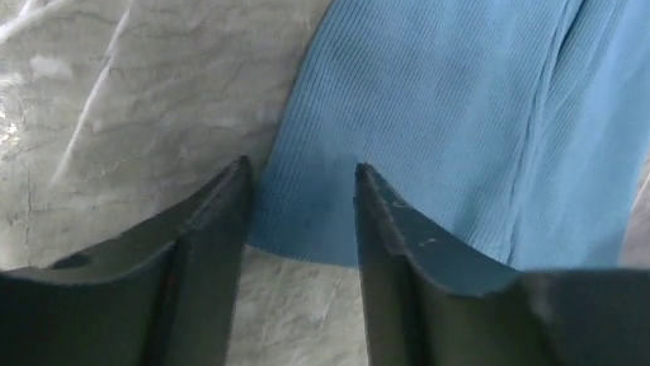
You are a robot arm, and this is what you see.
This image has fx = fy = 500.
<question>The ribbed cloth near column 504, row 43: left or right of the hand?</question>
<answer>Right</answer>
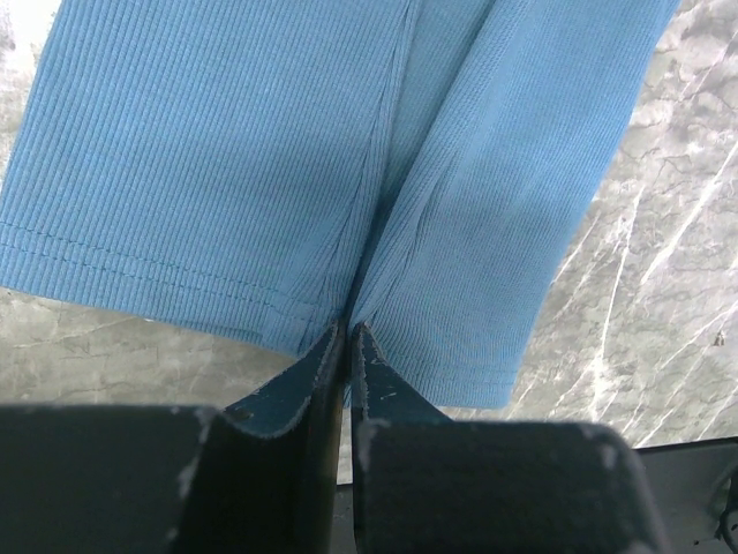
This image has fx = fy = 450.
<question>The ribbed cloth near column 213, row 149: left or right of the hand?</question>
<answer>Left</answer>
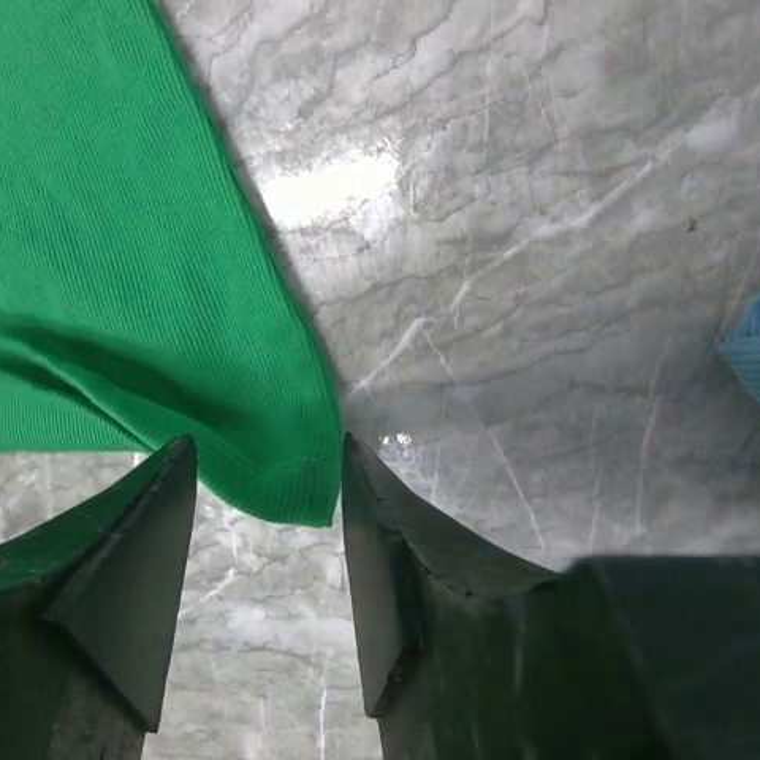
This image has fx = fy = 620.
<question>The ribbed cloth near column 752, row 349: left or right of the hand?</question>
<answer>Right</answer>
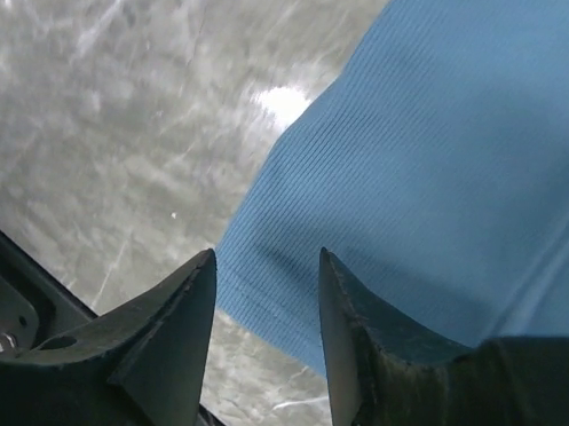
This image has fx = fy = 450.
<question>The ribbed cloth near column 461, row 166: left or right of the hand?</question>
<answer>Right</answer>
